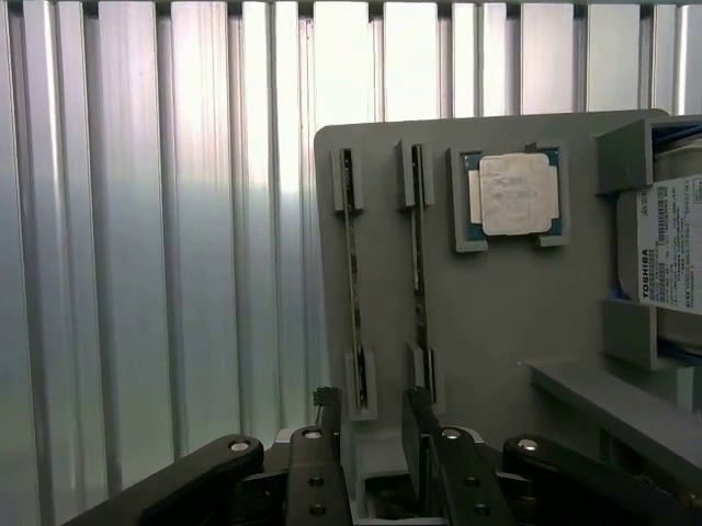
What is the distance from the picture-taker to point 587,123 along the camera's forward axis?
244 mm

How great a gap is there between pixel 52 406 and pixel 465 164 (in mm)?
272

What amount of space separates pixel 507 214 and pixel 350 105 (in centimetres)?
10.7

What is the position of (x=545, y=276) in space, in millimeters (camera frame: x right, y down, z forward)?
(112, 5, 246)

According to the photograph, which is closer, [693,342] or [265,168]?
[693,342]

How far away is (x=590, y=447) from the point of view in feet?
0.826

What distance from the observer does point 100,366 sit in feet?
0.813

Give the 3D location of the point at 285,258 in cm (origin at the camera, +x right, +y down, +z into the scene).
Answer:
(-3.7, -0.6, 24.9)

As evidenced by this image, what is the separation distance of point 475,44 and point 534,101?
1.87 inches

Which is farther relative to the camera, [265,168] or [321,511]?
[265,168]

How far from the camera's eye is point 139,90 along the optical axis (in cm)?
24.1

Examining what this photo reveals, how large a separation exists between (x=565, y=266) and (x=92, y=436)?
291 mm

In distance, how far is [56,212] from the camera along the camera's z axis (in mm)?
243

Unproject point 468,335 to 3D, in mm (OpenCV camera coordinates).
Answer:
(68, 38, 246)

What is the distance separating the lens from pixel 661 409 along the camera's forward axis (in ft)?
0.575

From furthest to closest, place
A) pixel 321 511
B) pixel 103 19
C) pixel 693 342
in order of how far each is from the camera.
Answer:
pixel 103 19, pixel 693 342, pixel 321 511

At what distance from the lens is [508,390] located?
0.816 ft

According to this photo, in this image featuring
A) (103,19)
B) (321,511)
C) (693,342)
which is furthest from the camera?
(103,19)

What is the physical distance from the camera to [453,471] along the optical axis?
8.8cm

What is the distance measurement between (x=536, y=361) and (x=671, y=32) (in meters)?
0.209

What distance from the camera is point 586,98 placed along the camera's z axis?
250mm

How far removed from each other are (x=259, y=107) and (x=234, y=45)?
3.9cm

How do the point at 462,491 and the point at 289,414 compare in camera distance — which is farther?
the point at 289,414
